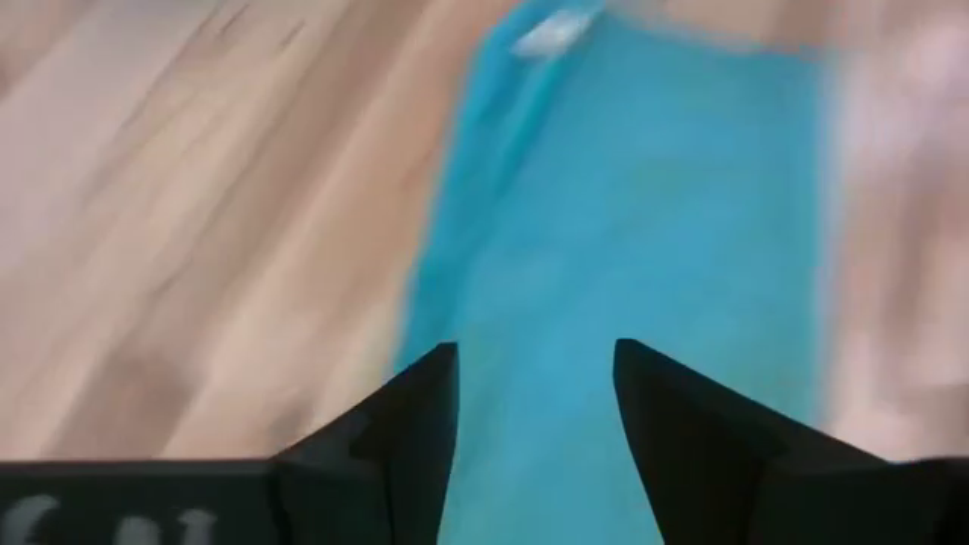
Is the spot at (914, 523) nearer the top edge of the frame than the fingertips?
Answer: No.
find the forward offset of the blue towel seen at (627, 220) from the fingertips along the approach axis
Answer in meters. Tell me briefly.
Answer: 0.136 m.
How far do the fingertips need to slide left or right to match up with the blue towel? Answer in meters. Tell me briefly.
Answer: 0.056 m right, approximately.
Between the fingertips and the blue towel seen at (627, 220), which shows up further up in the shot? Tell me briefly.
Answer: The blue towel seen at (627, 220) is further up in the shot.
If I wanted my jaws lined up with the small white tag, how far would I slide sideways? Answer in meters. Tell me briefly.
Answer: Looks like 0.025 m right.
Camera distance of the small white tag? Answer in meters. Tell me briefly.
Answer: Around 0.258 m.
